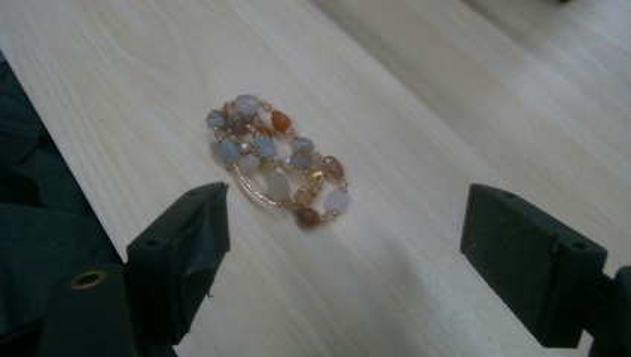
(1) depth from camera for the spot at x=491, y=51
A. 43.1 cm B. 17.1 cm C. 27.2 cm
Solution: B. 17.1 cm
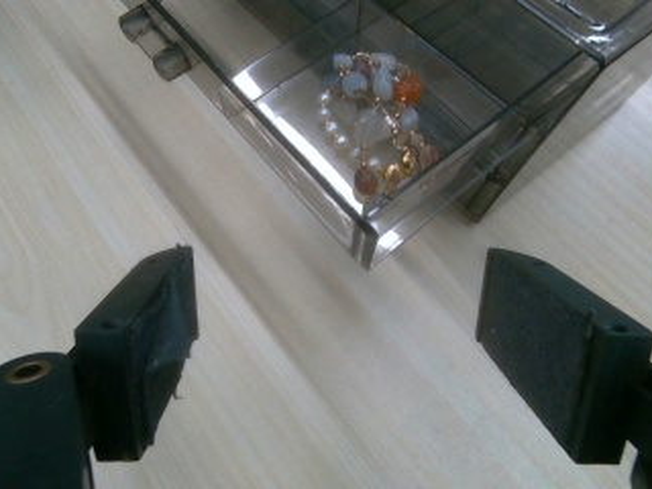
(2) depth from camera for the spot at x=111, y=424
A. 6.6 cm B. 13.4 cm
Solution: A. 6.6 cm
